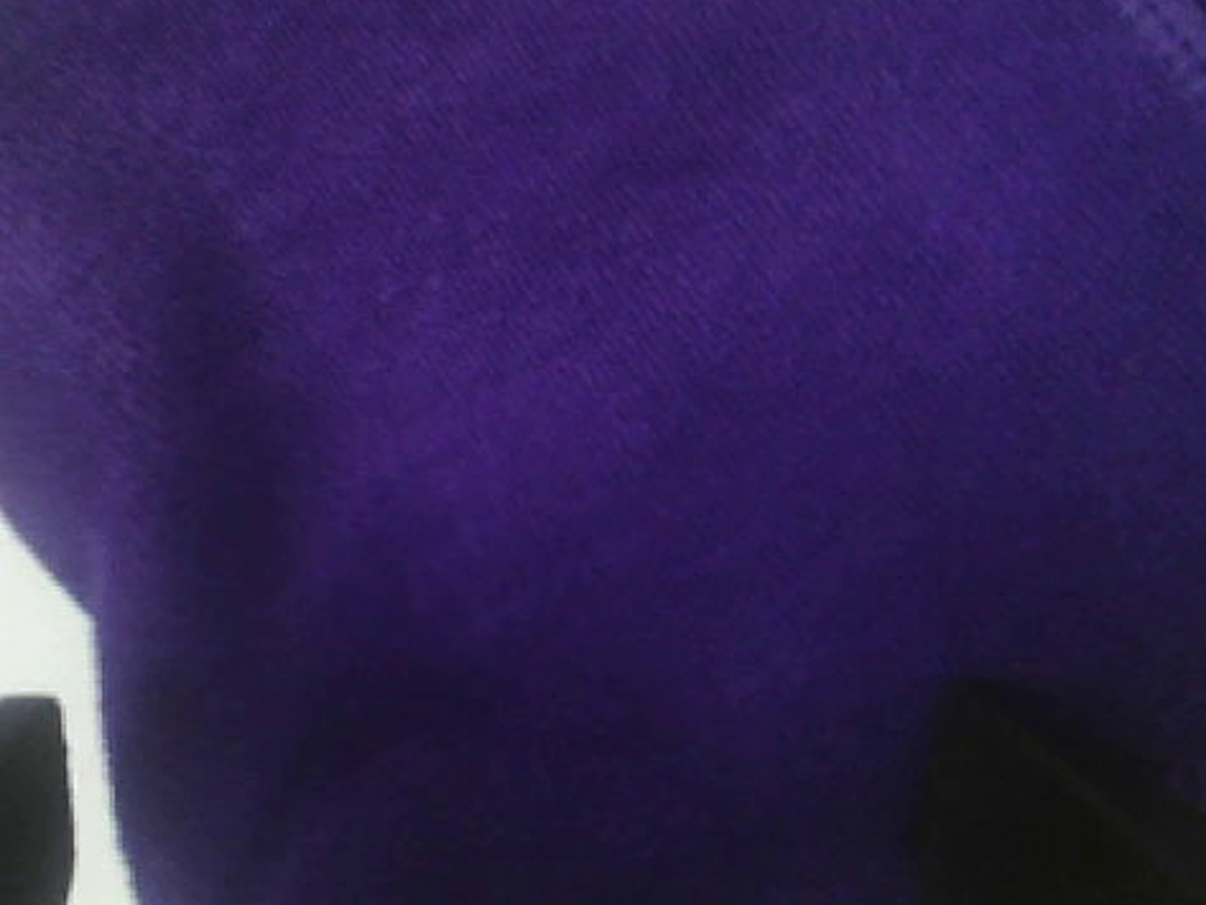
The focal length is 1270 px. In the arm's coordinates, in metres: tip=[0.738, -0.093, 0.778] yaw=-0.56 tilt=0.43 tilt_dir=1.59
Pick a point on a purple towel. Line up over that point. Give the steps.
Purple towel: pixel (554, 342)
Where the gripper would land: (510, 761)
Gap right in the picture ≈ 0.004 m
Gap up in the picture ≈ 0.043 m
Picture right, in the arm's axes = (cos(yaw), sin(yaw)) = (cos(-0.56), sin(-0.56)) = (0.847, -0.531)
Picture up, in the arm's axes = (-sin(yaw), cos(yaw)) = (0.531, 0.847)
Move = gap right × picture right + gap up × picture up = 0.004 × (0.847, -0.531) + 0.043 × (0.531, 0.847) = (0.026, 0.034) m
Target = tip + move = (0.738, -0.093) + (0.026, 0.034) = (0.764, -0.059) m
Length of the move = √(0.026² + 0.034²) = 0.043 m
Lined up already (within 0.02 m)? 0.043 ≥ 0.02, so no
